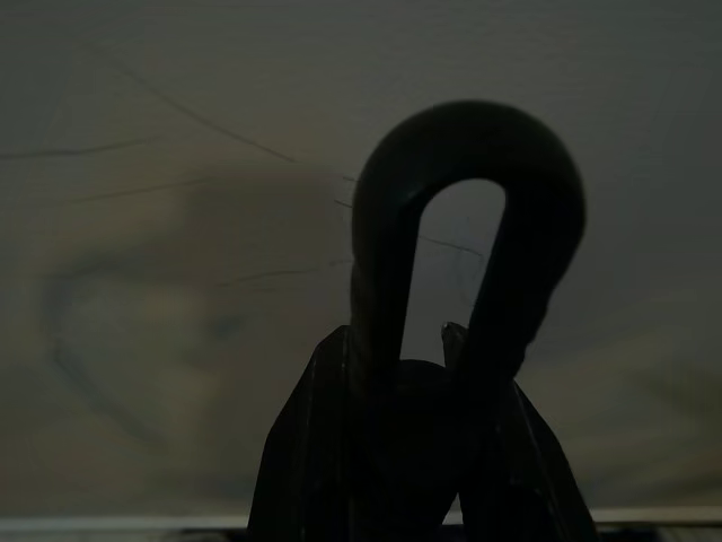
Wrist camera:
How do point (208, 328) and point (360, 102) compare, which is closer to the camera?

Point (360, 102), by the look of it.

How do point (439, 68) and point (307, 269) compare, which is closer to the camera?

Point (439, 68), by the look of it.

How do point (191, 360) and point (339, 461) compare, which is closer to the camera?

Point (339, 461), by the look of it.

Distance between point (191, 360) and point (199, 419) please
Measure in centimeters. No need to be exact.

Roughly 5 cm.

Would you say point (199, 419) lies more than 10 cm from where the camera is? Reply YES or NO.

YES

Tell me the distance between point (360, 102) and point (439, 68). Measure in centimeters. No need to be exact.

~3 cm

